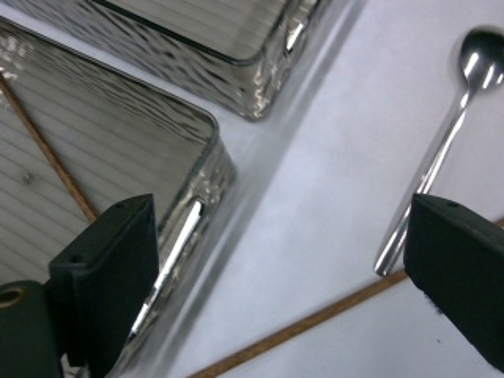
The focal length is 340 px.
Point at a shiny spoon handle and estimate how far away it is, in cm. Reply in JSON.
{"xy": [391, 251], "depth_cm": 20.9}
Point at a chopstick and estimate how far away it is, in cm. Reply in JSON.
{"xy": [248, 353], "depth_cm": 20.5}
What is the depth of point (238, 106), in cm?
21.5
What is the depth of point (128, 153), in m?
0.23
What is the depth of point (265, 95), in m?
0.20
